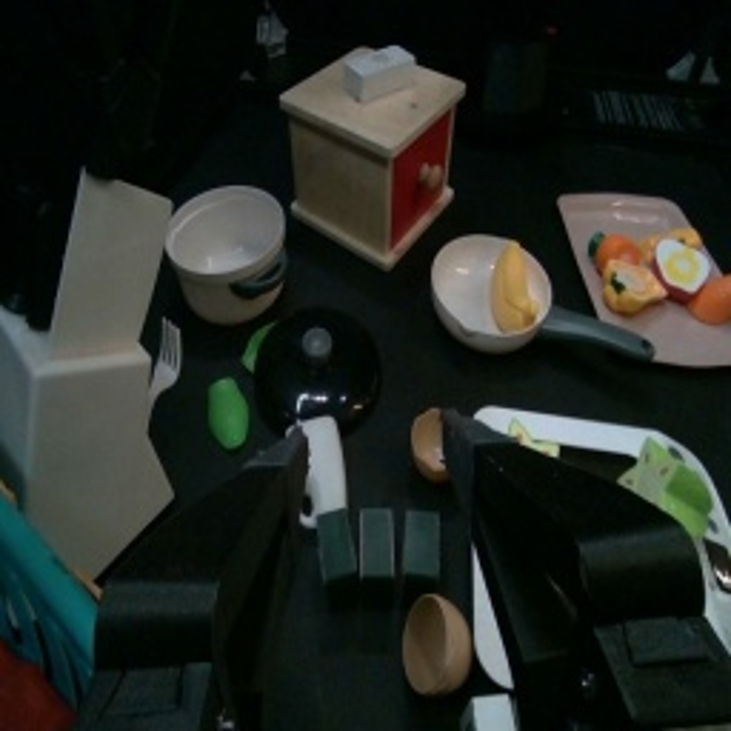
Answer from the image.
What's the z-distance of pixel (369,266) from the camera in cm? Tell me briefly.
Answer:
Estimated at 47.3 cm.
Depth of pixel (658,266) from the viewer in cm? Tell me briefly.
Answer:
43.9 cm from the camera.
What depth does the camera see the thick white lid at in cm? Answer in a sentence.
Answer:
This photo doesn't show any thick white lid.
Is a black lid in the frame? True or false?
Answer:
True
